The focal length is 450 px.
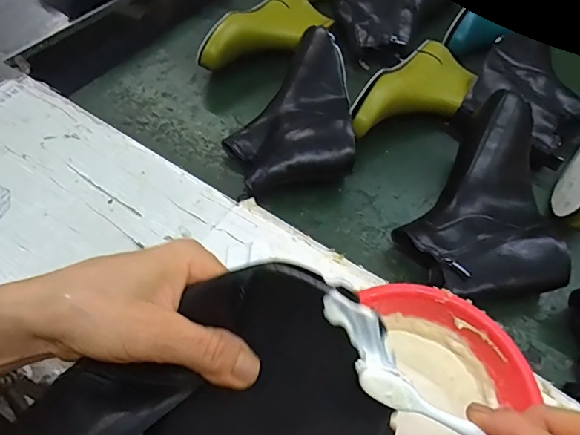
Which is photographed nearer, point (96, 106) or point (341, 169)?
point (341, 169)

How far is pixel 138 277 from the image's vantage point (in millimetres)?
234

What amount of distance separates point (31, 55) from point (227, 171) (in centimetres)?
37.5

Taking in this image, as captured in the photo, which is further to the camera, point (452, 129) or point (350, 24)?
point (350, 24)

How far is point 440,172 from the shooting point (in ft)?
2.080

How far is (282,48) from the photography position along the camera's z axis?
2.394 feet

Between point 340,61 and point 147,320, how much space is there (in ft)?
1.730

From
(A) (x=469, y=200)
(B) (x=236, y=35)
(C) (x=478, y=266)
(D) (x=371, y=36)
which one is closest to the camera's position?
(C) (x=478, y=266)

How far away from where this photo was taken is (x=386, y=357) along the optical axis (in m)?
0.242

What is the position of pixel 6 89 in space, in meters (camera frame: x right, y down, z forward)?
(-0.396, -0.179, 0.630)

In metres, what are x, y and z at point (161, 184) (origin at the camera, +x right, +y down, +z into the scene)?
(-0.156, -0.040, 0.548)

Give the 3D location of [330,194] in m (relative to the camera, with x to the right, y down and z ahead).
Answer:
(0.053, -0.030, 0.597)

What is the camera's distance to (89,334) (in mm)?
214

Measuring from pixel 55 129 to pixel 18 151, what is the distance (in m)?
0.051

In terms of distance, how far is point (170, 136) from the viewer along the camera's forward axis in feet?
2.143

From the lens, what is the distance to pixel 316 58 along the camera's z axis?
664 mm

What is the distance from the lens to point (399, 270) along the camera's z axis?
1.736 ft

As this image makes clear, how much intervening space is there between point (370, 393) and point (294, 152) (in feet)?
1.238

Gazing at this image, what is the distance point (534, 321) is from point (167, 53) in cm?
68.0

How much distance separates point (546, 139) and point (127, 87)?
0.618 m

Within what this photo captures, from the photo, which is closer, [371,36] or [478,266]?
[478,266]

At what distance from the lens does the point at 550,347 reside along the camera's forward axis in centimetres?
48.5

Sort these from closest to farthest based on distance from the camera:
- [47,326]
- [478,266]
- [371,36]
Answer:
[47,326], [478,266], [371,36]
